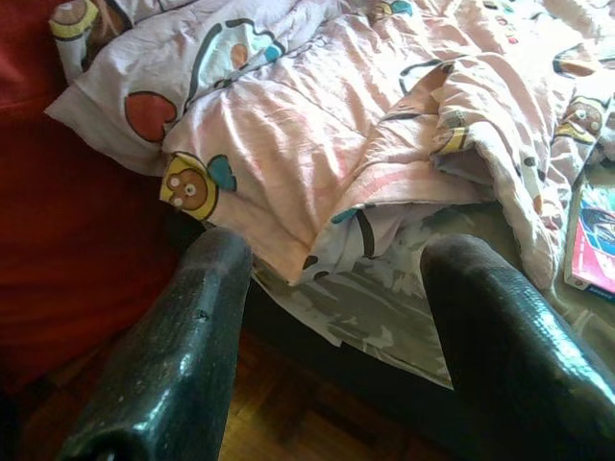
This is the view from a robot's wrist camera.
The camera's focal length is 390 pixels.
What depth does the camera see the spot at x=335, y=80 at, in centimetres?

52.0

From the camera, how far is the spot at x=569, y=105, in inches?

18.0

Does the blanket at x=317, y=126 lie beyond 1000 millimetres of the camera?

No

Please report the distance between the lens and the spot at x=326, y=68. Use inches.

21.2

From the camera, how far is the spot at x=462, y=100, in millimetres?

399

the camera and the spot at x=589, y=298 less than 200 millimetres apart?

No

